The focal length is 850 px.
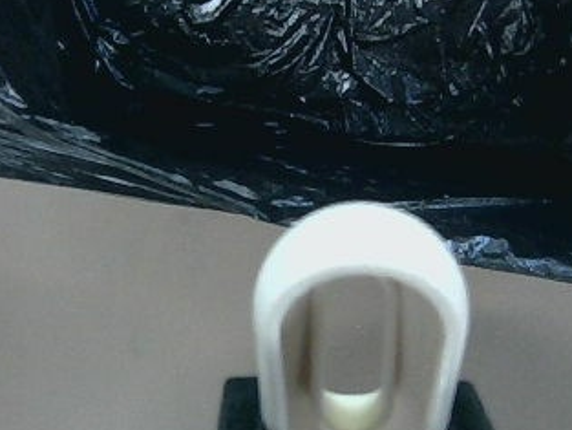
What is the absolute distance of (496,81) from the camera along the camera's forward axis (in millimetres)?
371

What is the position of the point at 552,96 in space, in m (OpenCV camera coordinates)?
(0.117, -0.052, 0.372)

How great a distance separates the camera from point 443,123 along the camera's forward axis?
37.6 cm

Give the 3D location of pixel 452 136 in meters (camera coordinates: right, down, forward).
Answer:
(0.074, -0.035, 0.377)

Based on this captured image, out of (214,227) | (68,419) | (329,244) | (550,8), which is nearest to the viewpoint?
(329,244)

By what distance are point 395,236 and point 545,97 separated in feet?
0.887

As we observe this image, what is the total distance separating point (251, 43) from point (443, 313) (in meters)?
0.260

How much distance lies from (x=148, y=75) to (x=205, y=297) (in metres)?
0.115

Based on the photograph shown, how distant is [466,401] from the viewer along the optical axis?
142 millimetres

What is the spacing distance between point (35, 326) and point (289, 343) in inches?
12.30

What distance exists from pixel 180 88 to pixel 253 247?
0.292 ft

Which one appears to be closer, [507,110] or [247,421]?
[247,421]

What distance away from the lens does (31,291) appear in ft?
1.369

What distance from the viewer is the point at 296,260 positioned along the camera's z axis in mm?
127

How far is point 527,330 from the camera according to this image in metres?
0.435

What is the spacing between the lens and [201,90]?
37.0cm

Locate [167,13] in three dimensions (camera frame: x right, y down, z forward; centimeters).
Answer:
(-5.1, -8.6, 36.5)

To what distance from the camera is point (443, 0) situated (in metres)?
0.363

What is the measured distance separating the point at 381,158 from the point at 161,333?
0.145 metres

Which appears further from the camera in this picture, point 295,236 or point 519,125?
point 519,125

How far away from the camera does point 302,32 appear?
366 millimetres

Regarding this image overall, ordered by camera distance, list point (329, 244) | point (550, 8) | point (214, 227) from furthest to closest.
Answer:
point (214, 227) > point (550, 8) > point (329, 244)

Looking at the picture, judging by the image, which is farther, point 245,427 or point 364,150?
point 364,150
